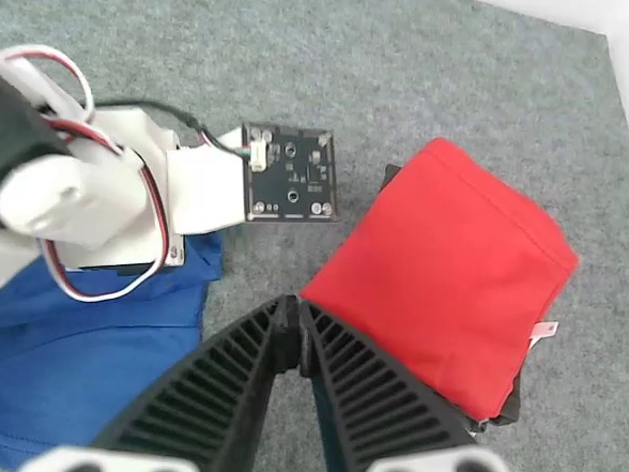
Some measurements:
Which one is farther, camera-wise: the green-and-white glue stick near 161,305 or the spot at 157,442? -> no green-and-white glue stick visible
Can you see a blue shirt? -> yes
Relative to the camera, is the folded red shirt near 450,264 farther off than the spot at 566,67? -> no
Report the depth value at the spot at 106,50. Say it as you would aloud. -> thirty-seven centimetres
